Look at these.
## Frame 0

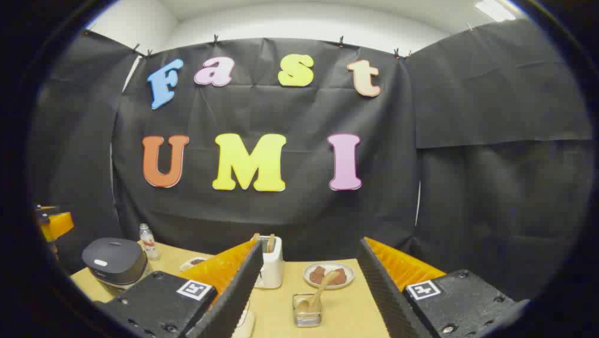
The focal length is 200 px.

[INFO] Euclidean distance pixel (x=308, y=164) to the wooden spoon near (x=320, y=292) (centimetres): 63.0
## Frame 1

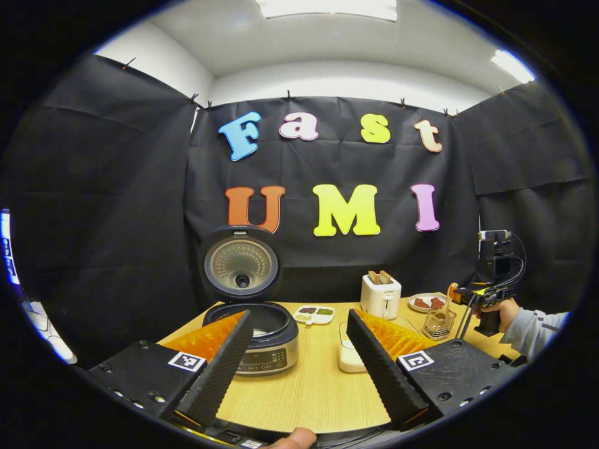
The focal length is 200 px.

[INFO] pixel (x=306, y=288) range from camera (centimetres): 93.6
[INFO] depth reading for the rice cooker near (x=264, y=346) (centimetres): 32.5
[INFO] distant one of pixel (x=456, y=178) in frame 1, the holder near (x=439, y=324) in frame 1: pixel (x=456, y=178) in frame 1
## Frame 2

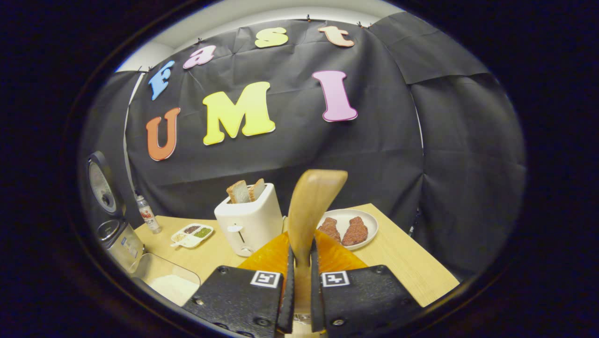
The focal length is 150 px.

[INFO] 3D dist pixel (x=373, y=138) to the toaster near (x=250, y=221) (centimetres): 59.2
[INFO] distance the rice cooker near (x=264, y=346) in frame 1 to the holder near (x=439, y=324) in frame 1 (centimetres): 48.5
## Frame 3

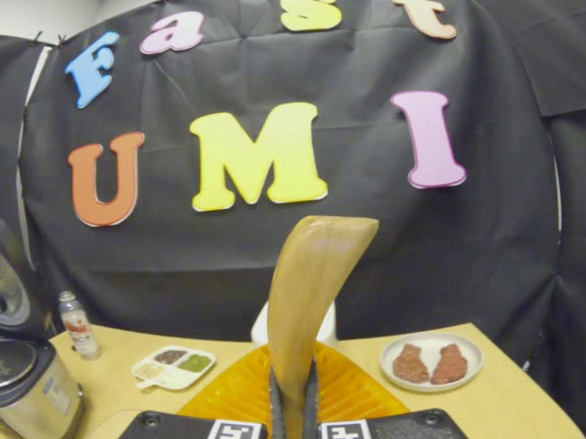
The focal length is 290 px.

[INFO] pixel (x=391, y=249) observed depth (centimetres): 66.8
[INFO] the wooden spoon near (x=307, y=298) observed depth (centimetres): 9.0
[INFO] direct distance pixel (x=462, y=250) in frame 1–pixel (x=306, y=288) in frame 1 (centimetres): 88.2
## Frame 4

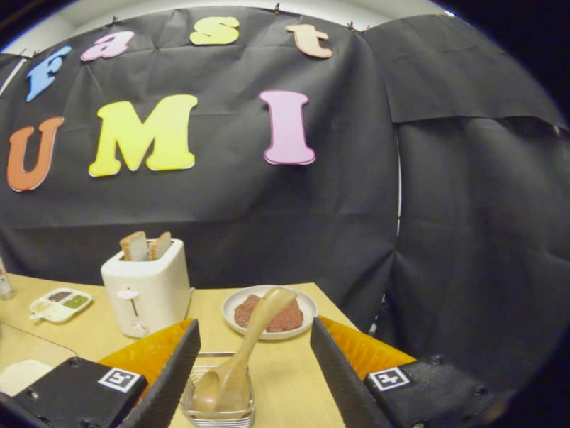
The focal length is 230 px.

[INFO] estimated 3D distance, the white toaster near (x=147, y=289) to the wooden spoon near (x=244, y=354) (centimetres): 20.4
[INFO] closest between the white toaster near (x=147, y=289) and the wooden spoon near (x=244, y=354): wooden spoon
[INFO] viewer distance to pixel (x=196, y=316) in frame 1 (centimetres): 93.9
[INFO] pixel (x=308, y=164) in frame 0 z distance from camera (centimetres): 89.5
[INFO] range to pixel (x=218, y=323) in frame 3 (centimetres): 70.9
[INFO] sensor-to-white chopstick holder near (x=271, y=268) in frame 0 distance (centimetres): 53.9
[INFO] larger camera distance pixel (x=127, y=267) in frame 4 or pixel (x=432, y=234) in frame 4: pixel (x=432, y=234) in frame 4
